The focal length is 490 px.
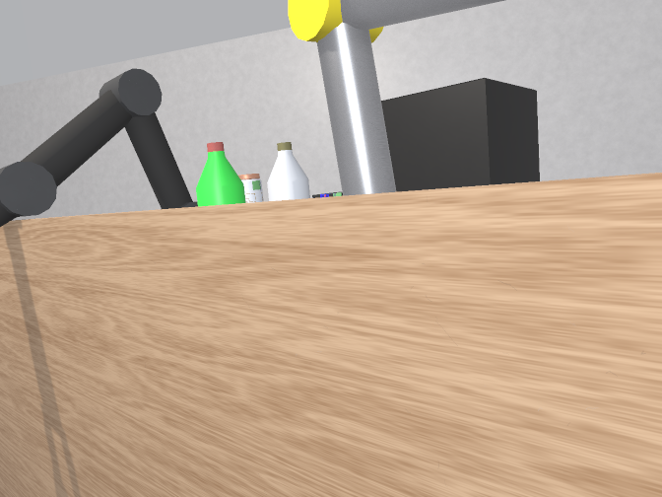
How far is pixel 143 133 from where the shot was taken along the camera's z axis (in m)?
1.008

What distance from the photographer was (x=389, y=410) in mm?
366

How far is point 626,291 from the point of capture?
0.259 m

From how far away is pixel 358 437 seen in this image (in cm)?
39.1

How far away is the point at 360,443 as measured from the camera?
390mm

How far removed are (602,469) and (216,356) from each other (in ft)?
1.130

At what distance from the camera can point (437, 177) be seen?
195.8cm

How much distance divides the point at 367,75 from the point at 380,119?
65mm

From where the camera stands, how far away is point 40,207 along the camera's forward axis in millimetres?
827

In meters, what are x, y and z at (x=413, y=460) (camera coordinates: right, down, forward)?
(0.059, 0.154, 0.360)

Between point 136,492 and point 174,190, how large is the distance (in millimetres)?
613

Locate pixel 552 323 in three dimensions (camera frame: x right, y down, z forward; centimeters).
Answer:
(12.4, 4.3, 28.4)

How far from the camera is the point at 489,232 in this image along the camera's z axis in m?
0.298

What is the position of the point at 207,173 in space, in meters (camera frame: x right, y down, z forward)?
(-0.222, -0.135, 0.862)

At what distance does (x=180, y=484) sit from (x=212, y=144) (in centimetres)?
55.3

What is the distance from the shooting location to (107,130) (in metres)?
0.942
